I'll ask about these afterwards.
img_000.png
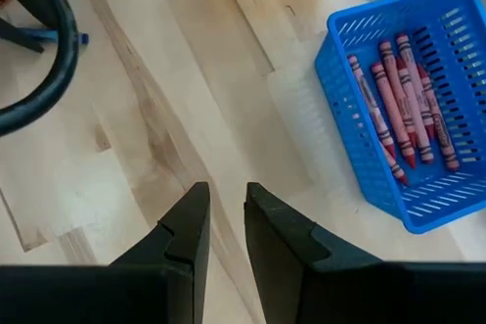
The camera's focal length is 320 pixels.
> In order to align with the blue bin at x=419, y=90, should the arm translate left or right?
Right
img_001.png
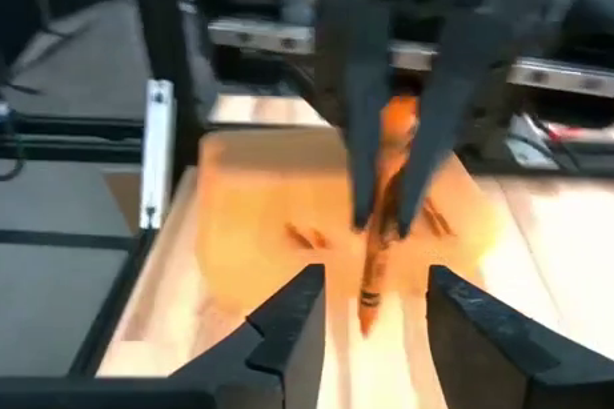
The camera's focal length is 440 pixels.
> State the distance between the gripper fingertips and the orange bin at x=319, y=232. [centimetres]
32.8 cm
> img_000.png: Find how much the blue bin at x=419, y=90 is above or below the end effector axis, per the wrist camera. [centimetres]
0.8 cm up
